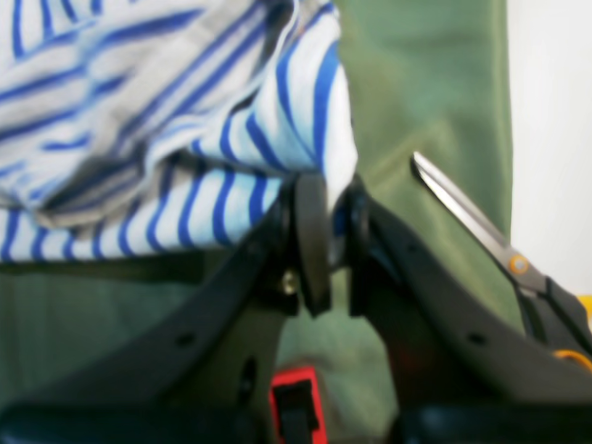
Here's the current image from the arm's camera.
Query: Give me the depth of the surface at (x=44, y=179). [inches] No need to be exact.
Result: approx. 6in
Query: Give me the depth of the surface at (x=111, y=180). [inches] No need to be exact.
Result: approx. 7in
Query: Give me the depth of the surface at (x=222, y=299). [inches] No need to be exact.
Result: approx. 3in
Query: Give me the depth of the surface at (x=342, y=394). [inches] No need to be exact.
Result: approx. 8in
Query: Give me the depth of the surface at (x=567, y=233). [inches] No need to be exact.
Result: approx. 8in
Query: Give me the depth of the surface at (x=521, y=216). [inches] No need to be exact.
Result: approx. 8in
